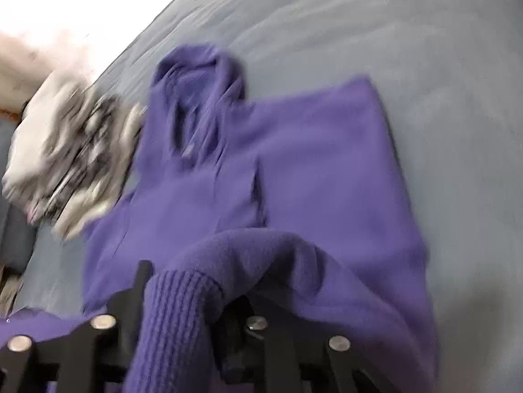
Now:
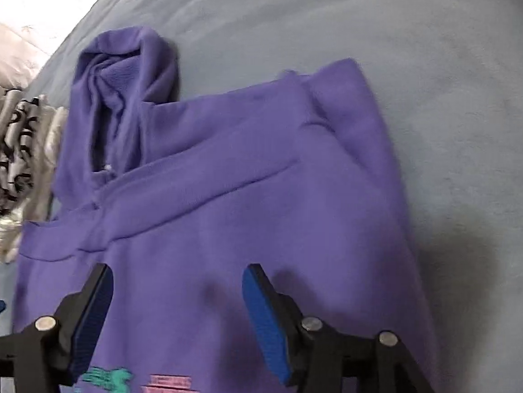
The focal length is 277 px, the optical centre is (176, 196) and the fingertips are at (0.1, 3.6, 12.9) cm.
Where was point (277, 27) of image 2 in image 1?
[317, 51]
